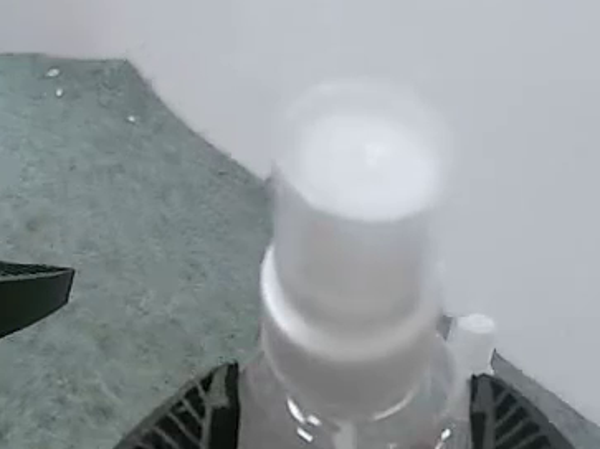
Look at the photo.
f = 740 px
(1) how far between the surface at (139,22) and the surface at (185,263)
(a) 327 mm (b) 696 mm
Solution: (a) 327 mm
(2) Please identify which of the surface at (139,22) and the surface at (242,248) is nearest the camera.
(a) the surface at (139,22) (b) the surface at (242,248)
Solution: (b) the surface at (242,248)
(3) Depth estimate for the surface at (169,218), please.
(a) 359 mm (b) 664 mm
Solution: (b) 664 mm
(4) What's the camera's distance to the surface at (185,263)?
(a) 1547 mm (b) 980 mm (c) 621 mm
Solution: (c) 621 mm
